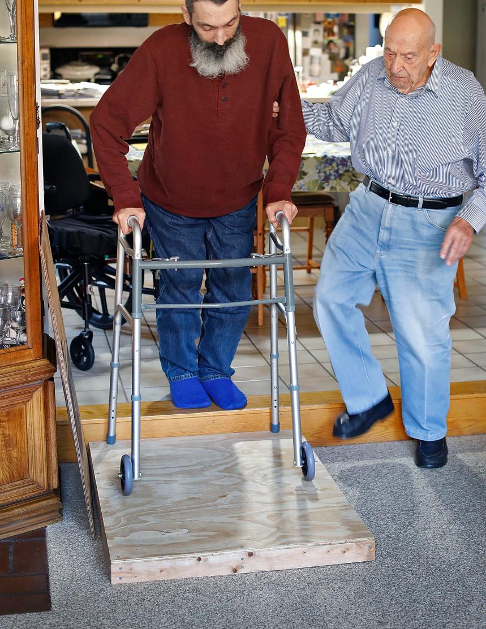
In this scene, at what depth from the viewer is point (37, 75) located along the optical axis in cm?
261

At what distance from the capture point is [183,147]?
108 inches

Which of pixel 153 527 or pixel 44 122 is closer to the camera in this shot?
pixel 153 527

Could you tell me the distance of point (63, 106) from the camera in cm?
449

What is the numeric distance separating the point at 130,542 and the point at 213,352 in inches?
33.8

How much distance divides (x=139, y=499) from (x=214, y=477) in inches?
10.3

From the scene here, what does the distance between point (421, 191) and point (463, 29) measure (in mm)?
6737

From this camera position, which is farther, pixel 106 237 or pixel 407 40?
pixel 106 237

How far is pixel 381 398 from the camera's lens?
318cm

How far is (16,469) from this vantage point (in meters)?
2.68

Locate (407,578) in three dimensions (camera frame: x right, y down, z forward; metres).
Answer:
(0.45, 0.72, 2.41)

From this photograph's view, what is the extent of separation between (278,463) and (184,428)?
1.37 feet

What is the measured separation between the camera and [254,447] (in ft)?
9.66

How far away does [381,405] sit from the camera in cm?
319

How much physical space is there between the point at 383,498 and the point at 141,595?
904mm

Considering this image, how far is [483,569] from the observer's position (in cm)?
246

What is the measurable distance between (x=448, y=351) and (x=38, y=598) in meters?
1.53

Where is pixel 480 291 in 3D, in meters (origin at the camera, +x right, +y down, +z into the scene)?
(1.34, -0.13, 4.97)

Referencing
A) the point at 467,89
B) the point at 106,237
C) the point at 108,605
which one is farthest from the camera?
the point at 106,237

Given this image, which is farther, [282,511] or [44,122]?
[44,122]

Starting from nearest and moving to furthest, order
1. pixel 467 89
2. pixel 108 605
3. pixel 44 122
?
pixel 108 605, pixel 467 89, pixel 44 122

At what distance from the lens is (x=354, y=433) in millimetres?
3192

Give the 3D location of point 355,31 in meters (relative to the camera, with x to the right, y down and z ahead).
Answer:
(0.97, -2.44, 7.61)
